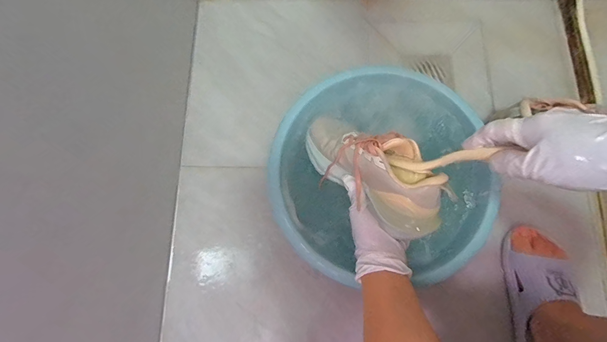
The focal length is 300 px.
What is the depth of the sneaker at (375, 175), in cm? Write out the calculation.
Edges: (316, 119), (439, 227)
Actual span across the view ≈ 23.5 cm
Span in the image = √((439 − 316)² + (227 − 119)²) = 164 px
Distance = focal length × actual span / span in the image = 300 × 23.5 / 164 = 43.0 cm
